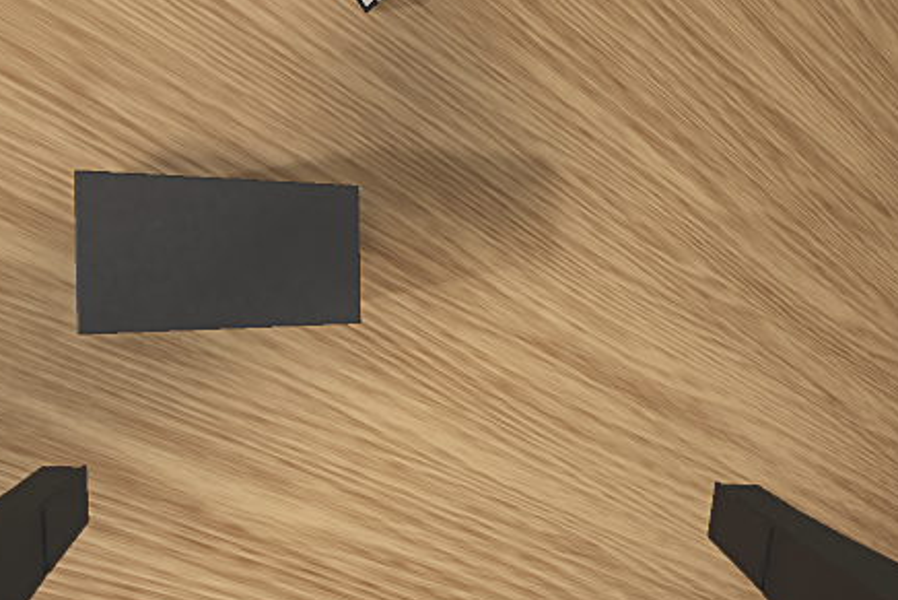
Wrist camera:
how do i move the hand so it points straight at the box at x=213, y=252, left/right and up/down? 53 mm to the left; 28 mm up
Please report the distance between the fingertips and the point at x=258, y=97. 237 mm
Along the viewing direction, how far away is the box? 210 mm
